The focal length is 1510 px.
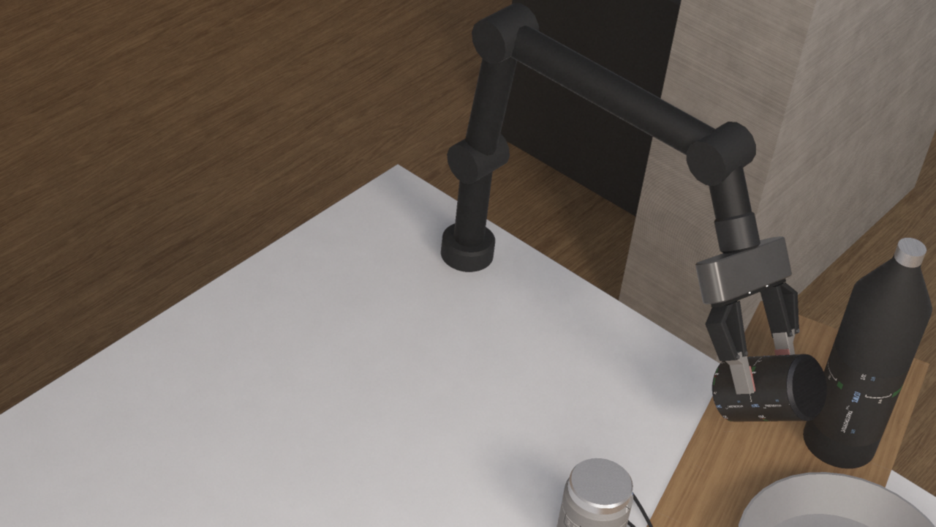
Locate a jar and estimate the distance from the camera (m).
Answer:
(597, 495), 1.587 m

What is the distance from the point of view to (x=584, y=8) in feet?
10.852

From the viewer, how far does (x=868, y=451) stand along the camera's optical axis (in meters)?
1.767

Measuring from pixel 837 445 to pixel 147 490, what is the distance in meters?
0.793

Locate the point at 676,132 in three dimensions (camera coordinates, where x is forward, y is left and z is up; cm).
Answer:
(167.8, -23.2, 14.6)

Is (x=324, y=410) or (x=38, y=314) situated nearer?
(x=324, y=410)

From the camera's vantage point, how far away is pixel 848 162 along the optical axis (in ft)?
10.338

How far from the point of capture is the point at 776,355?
1699 mm

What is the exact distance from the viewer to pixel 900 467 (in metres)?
3.004

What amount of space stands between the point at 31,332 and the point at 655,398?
5.463ft

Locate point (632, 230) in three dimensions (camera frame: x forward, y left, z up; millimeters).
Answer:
(3477, -379, 75)

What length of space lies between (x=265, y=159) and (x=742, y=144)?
2047 millimetres

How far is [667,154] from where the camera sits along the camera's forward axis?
9.623ft

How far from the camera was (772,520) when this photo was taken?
5.570 feet

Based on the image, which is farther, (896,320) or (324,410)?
(324,410)

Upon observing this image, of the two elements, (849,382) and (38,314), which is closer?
(849,382)

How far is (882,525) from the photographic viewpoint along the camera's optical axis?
5.595 ft

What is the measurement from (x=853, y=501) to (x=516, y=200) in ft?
6.180
